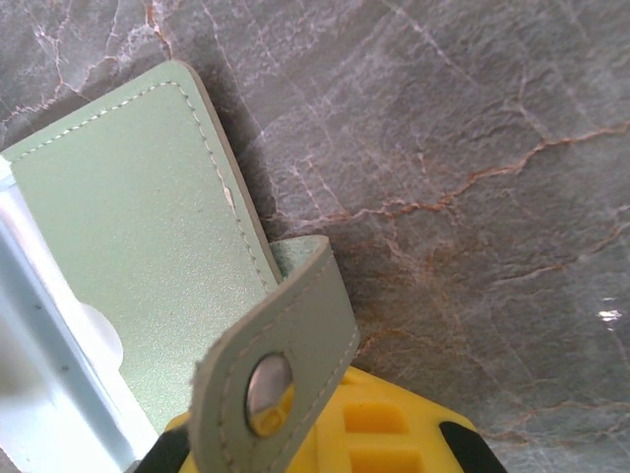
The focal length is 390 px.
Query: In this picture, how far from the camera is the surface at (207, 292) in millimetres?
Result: 97 millimeters
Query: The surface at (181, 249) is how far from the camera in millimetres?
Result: 96 millimeters
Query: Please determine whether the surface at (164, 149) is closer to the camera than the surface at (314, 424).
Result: No
